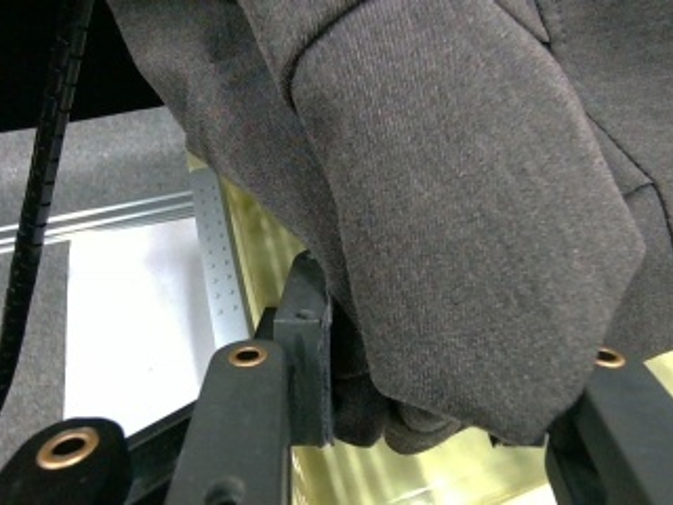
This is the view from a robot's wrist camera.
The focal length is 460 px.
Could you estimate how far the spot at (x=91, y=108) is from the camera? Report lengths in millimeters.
approximately 1183 mm
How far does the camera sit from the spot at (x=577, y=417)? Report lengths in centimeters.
approximately 6.5 cm
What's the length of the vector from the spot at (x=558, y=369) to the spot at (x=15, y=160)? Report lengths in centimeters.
approximately 151.0 cm
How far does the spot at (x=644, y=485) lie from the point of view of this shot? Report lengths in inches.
approximately 1.9 in
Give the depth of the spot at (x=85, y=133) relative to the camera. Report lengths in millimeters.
approximately 1307 mm
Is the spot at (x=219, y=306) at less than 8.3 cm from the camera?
no
